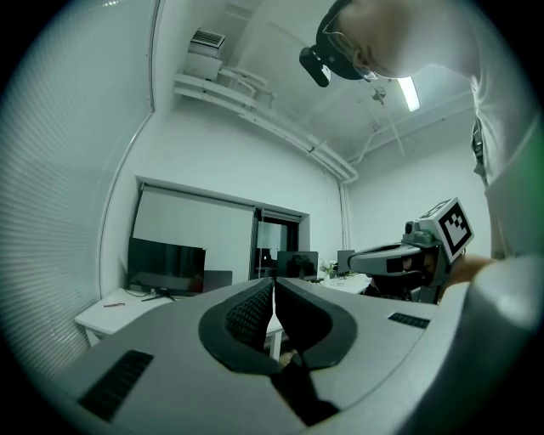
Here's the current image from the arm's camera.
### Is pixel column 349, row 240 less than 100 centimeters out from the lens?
Nope.

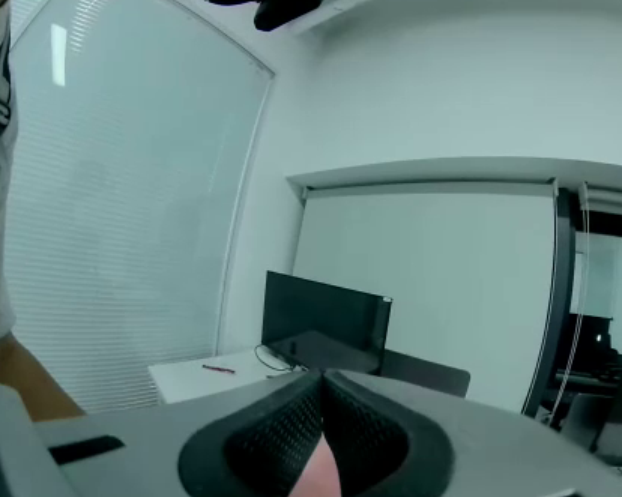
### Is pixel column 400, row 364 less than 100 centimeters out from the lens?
Yep.

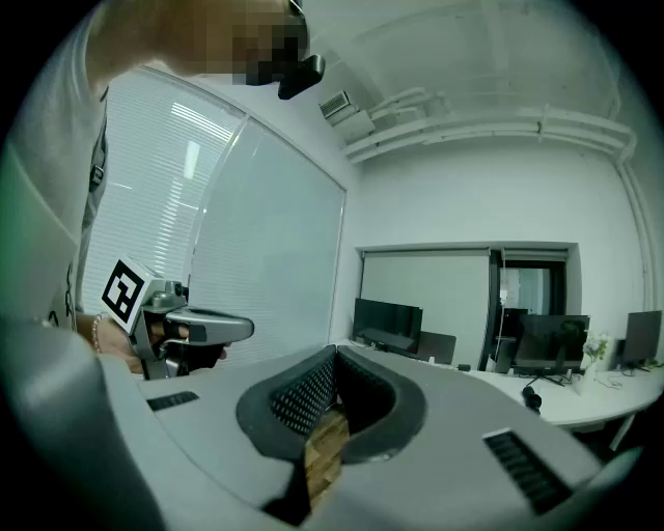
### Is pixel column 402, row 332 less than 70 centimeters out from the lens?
Nope.

